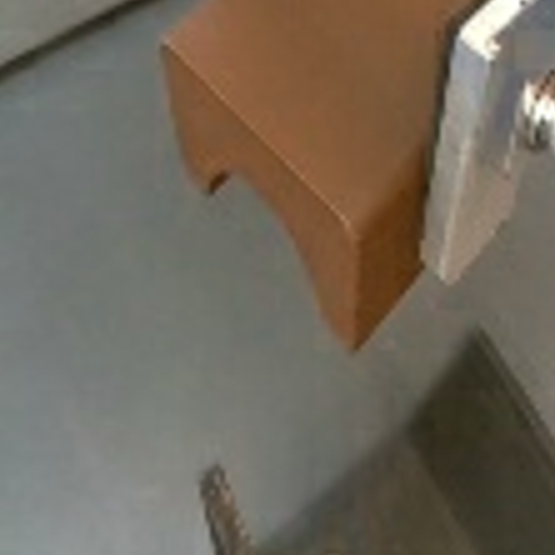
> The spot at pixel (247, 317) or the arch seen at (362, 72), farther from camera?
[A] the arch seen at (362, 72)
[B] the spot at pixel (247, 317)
B
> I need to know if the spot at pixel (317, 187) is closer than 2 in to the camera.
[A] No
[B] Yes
A
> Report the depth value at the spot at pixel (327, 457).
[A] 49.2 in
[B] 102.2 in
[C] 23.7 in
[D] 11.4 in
D
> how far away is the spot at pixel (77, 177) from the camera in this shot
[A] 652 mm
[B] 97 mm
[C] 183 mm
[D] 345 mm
D
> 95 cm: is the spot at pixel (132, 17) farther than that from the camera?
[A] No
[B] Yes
A
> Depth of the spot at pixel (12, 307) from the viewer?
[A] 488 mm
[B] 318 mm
B
